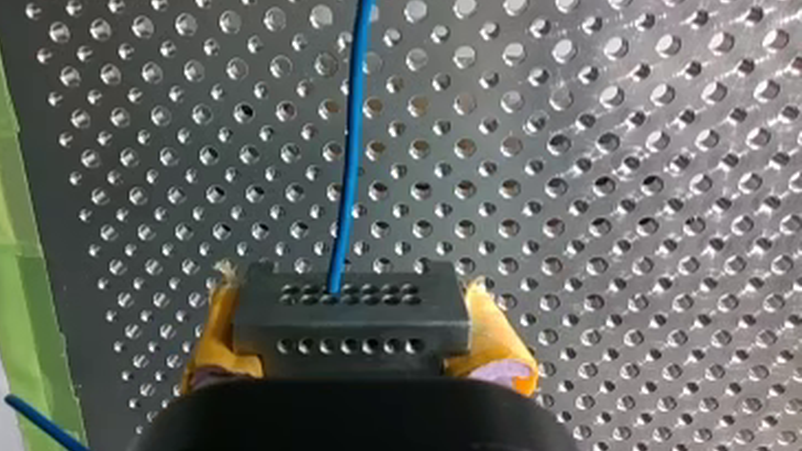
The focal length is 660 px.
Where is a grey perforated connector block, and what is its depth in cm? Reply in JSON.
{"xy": [379, 331], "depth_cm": 11.3}
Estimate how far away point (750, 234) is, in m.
0.297
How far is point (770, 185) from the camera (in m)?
0.287
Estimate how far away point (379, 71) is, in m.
0.288
